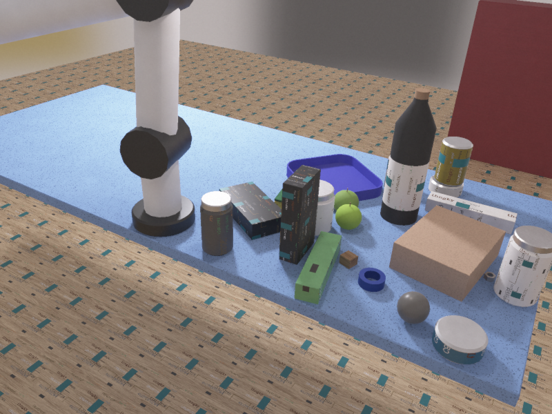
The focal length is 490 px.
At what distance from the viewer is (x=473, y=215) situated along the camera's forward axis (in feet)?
3.811

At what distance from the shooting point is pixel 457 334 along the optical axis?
2.653 ft

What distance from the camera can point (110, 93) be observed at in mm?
1893

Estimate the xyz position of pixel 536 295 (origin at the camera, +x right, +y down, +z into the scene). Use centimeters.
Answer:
(48.2, 16.4, 90.8)

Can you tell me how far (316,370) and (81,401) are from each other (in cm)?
86.6

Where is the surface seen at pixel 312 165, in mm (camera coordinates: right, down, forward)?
(105, -119, 1402)

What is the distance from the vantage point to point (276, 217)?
1.090 meters

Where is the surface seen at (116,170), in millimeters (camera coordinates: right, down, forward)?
(-435, -99, 1341)

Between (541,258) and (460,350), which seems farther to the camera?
(541,258)

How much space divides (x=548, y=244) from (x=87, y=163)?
114.3 cm

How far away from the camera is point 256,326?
2.098m

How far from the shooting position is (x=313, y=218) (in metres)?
1.029

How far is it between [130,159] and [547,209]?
1.020 m

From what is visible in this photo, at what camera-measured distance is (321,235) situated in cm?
103.9

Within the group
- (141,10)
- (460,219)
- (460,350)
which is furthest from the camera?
(460,219)

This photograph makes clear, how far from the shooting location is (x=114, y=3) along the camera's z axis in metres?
0.870

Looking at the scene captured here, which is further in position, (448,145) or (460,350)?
(448,145)

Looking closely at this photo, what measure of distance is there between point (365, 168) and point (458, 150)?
9.86 inches

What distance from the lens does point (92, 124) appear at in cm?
161.8

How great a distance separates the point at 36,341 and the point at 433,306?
1687mm

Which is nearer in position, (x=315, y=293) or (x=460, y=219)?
(x=315, y=293)

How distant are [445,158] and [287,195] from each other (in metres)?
0.506

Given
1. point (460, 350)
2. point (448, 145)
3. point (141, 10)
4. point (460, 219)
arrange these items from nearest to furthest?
point (460, 350) < point (141, 10) < point (460, 219) < point (448, 145)
